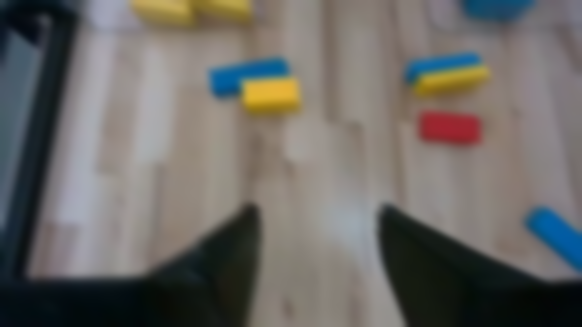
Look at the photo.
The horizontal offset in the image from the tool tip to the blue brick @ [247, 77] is 64 mm to the left.
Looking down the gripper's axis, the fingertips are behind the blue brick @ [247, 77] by 258 mm.
